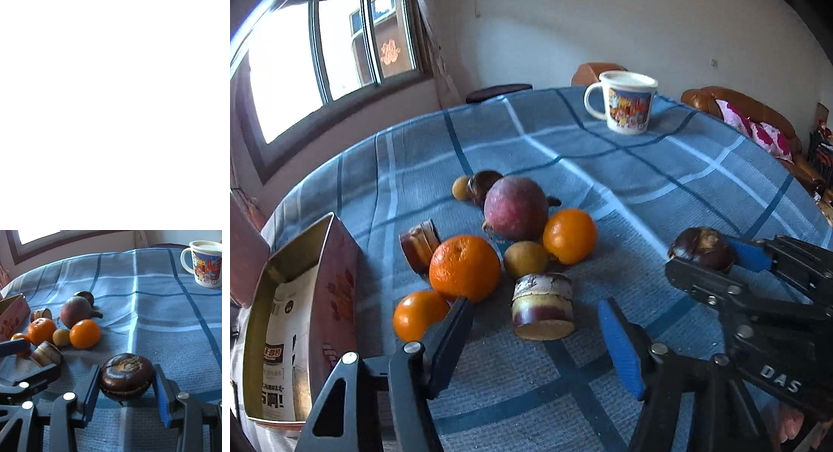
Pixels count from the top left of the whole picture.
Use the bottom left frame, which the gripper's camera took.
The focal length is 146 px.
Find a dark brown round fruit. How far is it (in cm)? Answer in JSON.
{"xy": [126, 376], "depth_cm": 9.6}
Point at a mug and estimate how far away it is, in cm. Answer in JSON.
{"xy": [207, 264], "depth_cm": 24.9}
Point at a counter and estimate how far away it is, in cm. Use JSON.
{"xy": [201, 335], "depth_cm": 17.5}
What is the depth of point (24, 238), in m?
0.907
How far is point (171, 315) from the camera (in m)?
0.217
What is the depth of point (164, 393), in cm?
7.7
